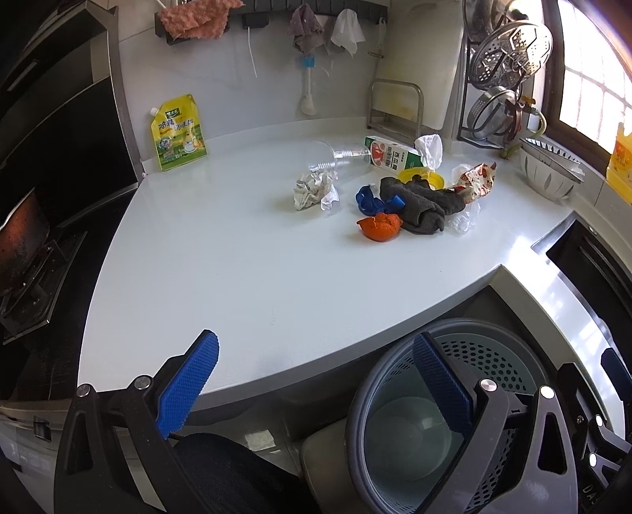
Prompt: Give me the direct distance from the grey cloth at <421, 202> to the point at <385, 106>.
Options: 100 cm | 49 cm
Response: 49 cm

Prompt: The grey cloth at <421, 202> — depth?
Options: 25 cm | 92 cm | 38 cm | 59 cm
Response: 25 cm

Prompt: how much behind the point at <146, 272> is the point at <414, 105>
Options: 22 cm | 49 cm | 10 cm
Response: 22 cm

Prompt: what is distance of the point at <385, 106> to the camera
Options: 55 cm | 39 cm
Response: 55 cm

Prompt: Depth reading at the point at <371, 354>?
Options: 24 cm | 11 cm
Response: 24 cm

